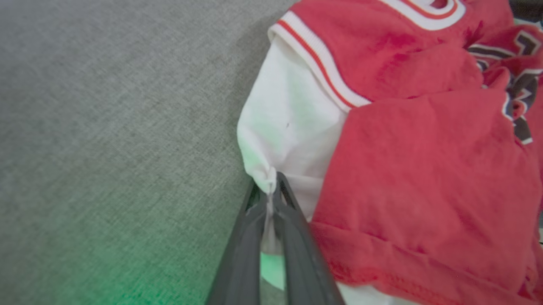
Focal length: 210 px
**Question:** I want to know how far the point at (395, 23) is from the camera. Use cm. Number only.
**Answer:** 13.0

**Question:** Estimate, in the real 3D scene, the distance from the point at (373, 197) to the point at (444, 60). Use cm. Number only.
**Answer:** 10.7

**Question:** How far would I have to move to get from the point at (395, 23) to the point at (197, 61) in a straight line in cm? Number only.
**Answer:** 12.4

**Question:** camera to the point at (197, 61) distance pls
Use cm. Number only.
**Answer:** 11.3

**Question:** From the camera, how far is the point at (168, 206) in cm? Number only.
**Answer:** 9.7

